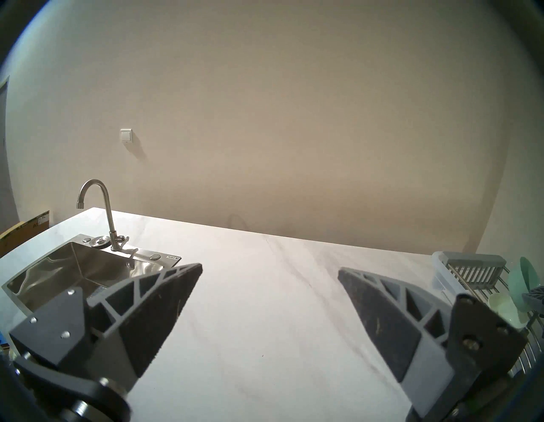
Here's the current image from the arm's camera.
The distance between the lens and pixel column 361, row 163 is 40.9 inches.
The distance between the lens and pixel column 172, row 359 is 15.4 inches.
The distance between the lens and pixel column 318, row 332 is 19.3 inches.
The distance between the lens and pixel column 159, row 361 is 15.0 inches.
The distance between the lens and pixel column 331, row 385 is 14.4 inches.
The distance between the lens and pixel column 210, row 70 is 37.7 inches.
